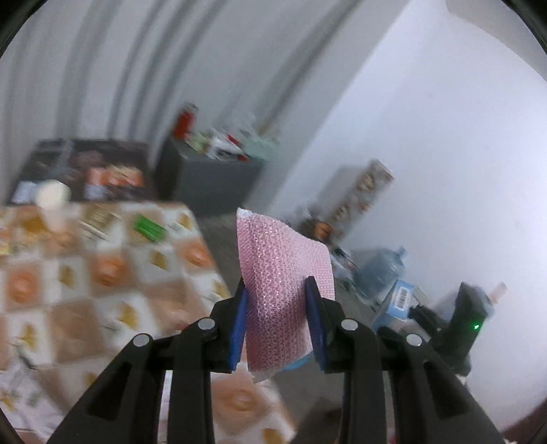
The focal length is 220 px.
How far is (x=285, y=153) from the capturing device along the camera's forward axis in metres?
1.331

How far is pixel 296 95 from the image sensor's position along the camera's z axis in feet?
4.031

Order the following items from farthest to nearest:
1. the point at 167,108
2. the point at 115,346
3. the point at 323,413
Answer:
the point at 167,108 → the point at 323,413 → the point at 115,346

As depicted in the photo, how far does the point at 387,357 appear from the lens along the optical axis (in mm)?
59

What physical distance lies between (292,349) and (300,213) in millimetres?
1632

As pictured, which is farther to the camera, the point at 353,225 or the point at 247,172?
the point at 353,225

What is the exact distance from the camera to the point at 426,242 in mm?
1312

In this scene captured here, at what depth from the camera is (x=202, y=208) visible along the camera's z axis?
1.185 m

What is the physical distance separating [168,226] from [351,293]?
4.507ft

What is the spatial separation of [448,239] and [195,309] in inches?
65.54

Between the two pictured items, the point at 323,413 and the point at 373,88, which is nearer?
the point at 323,413

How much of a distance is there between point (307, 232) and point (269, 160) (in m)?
0.539

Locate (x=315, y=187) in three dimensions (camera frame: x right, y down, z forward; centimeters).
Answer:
(33.4, -27.8, 168.5)

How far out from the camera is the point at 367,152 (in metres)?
1.528

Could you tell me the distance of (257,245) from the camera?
0.370 feet

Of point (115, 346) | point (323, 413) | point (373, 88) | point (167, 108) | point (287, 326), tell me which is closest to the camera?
point (287, 326)

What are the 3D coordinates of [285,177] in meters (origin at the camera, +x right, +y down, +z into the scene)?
(0.076, -0.283, 1.363)

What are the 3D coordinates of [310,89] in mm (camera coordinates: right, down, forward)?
(228, -831, 1161)

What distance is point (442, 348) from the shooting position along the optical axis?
0.150 m

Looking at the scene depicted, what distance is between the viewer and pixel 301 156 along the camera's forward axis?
1274mm

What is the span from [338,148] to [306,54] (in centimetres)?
71.8

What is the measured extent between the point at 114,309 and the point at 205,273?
208 mm

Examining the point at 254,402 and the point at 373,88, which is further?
the point at 373,88
